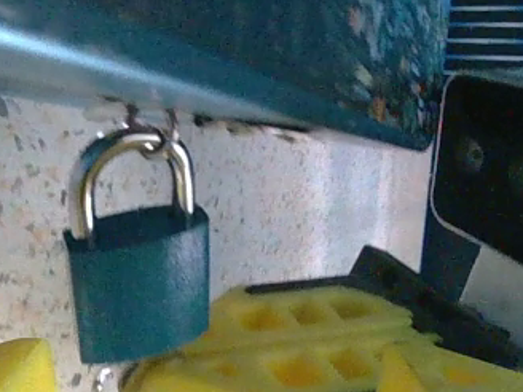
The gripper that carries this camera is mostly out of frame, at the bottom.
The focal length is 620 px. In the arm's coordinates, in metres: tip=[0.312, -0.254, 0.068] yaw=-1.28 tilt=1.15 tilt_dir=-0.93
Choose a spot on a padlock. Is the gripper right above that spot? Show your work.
Padlock: pixel (139, 281)
Where the gripper would land: (84, 339)
Gap right in the image ≈ 0.005 m
Gap up in the image ≈ 0.010 m
Image right, in the arm's axes = (cos(yaw), sin(yaw)) = (cos(-1.28), sin(-1.28)) = (0.287, -0.958)
Image up, in the arm's axes = (-sin(yaw), cos(yaw)) = (0.958, 0.287)
Move = gap right × image right + gap up × image up = 0.005 × (0.287, -0.958) + 0.010 × (0.958, 0.287) = (0.011, -0.002) m
New position = tip + move = (0.312, -0.254) + (0.011, -0.002) = (0.323, -0.256) m
Distance to move = √(0.011² + (-0.002)²) = 0.011 m
Lined up (within 0.02 m)? 0.011 < 0.02, so yes
